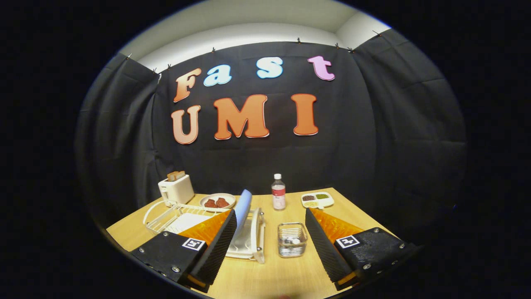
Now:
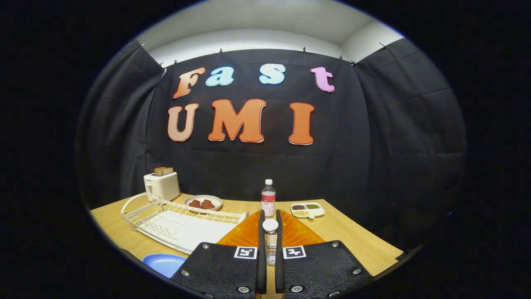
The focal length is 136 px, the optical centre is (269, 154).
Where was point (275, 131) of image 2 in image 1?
[280, 124]
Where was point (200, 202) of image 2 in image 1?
[215, 200]
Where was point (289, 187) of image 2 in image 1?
[298, 179]
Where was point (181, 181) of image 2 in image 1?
[193, 182]
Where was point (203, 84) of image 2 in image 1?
[201, 85]
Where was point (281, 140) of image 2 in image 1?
[287, 132]
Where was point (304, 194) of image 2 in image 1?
[313, 184]
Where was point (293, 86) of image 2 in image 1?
[292, 77]
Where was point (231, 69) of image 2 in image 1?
[227, 66]
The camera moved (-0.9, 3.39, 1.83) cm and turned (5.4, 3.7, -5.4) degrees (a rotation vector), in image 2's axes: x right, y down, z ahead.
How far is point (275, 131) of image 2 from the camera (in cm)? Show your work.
In image 1: (280, 124)
Lens distortion: too large to triangulate
Estimated depth ~ 78.1 cm
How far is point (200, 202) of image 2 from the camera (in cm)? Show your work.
In image 1: (215, 200)
Lens distortion: too large to triangulate
Estimated depth ~ 59.4 cm
